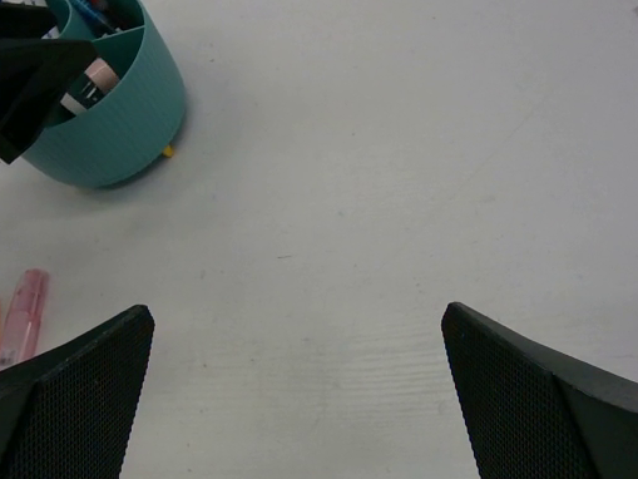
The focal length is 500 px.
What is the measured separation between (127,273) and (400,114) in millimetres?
247

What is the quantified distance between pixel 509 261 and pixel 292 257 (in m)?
0.148

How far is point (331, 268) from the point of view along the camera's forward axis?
348 millimetres

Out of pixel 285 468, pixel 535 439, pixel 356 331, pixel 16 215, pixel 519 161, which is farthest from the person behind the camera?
pixel 16 215

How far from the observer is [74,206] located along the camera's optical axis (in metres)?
0.411

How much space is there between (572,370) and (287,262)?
26.6 centimetres

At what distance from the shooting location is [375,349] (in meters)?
0.320

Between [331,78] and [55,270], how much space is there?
0.277 m

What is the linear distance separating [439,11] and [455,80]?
0.078 meters

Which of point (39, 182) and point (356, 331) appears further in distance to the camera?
point (39, 182)

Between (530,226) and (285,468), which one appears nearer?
(285,468)

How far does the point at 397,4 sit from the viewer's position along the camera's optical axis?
44.4cm

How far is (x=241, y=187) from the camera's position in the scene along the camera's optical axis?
0.390 metres

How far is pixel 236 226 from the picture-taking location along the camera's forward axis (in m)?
0.376

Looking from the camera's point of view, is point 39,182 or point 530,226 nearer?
point 530,226

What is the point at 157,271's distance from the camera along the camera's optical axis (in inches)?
14.60

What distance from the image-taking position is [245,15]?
1.552 ft

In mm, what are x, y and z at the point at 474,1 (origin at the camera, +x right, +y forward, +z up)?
(134, 430, 205)

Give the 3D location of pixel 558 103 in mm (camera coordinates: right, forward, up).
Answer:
(179, 374, 102)

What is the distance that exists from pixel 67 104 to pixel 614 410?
360mm

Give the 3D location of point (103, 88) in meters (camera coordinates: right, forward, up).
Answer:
(-0.150, 0.338, 0.105)

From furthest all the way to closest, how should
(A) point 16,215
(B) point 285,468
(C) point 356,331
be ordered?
(A) point 16,215 > (C) point 356,331 > (B) point 285,468

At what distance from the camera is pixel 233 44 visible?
45.9 centimetres
